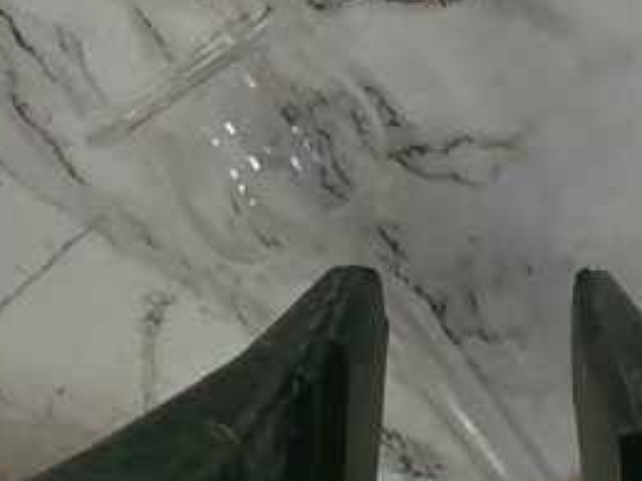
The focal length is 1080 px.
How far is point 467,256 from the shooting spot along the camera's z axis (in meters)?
0.168

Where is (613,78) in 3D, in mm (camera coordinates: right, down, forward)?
(42, -23, 150)

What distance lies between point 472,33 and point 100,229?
2.73 inches

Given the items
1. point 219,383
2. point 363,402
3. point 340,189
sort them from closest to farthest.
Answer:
1. point 219,383
2. point 363,402
3. point 340,189

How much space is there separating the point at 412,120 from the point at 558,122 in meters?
0.022

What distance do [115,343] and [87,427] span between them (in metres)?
0.019

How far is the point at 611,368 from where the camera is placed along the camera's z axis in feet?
0.330

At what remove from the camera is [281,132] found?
0.167 metres

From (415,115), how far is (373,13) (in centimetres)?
1.6

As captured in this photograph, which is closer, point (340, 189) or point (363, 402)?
point (363, 402)

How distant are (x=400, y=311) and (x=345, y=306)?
0.050m

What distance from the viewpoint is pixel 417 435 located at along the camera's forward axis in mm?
183

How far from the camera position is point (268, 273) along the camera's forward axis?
17.8 centimetres

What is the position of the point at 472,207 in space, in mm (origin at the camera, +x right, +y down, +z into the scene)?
(23, -5, 164)

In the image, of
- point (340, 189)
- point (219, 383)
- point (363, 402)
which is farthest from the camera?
point (340, 189)

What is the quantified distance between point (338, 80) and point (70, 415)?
8.0 centimetres

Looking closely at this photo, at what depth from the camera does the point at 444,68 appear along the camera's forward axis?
0.156 metres

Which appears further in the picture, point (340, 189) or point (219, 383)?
point (340, 189)

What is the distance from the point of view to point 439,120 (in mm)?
159

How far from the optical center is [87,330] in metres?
0.191

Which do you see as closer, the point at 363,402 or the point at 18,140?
the point at 363,402

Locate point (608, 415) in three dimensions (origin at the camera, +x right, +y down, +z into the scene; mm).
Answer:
(25, 15, 93)

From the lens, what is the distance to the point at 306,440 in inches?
3.88
